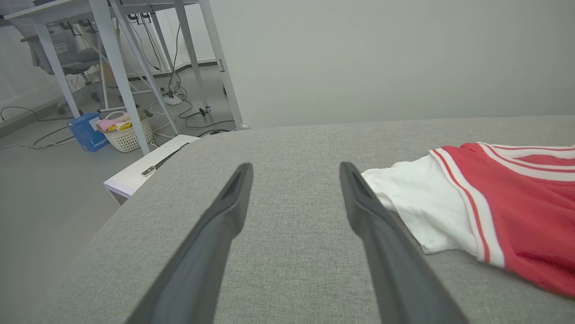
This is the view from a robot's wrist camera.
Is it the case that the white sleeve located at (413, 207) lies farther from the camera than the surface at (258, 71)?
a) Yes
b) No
b
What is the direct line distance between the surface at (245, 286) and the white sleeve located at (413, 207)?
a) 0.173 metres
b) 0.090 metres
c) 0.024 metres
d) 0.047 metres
a
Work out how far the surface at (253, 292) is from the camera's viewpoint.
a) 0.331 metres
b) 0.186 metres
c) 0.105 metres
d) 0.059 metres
b
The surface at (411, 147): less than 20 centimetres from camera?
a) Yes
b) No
b
